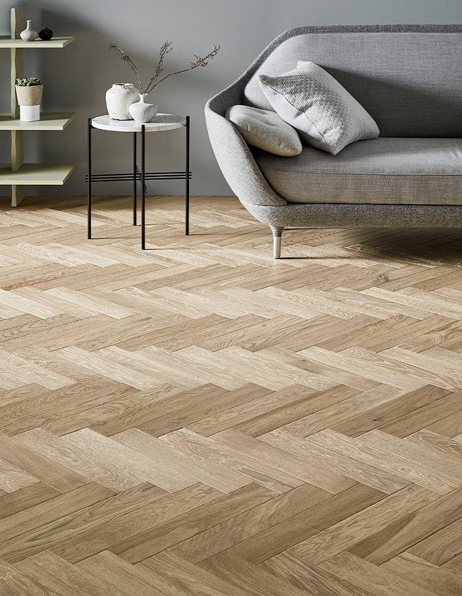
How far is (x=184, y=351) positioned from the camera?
233 centimetres

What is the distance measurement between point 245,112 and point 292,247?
25.1 inches

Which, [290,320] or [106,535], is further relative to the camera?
[290,320]

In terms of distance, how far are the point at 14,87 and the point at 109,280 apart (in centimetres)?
168

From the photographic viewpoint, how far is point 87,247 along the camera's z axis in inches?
134

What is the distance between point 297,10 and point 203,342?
261 cm

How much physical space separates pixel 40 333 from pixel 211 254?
3.45 feet

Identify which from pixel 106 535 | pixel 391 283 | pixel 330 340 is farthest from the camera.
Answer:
pixel 391 283

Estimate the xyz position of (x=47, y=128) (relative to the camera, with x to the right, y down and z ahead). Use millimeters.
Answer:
(-937, -862, 3912)

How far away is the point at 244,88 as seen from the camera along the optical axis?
3758 millimetres

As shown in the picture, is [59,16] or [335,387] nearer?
[335,387]

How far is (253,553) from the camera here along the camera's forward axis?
1.44 m

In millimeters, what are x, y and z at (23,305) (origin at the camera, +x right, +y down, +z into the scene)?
(-729, 27, 2695)

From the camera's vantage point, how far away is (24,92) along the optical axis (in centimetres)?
399

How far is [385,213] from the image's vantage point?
121 inches

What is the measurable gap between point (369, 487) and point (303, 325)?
959mm

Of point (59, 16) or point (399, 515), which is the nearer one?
point (399, 515)

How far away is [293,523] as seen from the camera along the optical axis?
1.53m

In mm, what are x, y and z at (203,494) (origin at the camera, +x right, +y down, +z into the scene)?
(-57, 414, 1620)

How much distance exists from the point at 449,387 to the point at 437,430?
0.26 metres

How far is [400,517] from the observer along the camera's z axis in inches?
61.0

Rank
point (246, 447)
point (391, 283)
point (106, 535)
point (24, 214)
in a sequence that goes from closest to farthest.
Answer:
point (106, 535), point (246, 447), point (391, 283), point (24, 214)

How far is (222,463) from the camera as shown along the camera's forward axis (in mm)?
1735
